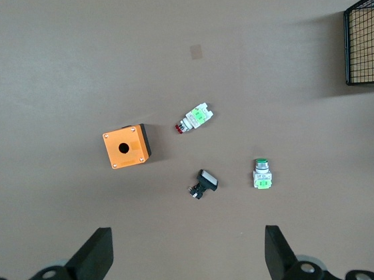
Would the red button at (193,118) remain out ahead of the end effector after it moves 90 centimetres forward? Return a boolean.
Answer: False
